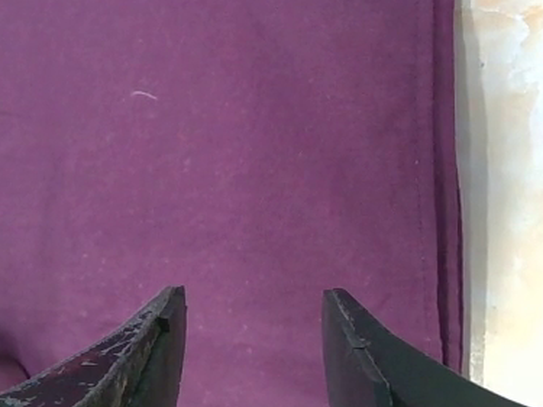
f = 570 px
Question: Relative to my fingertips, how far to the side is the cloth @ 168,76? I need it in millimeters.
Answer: 39 to the left

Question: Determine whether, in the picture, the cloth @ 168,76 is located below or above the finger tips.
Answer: above

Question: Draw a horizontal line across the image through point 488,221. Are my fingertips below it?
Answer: yes

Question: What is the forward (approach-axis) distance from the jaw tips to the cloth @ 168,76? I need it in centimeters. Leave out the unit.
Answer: 12.4

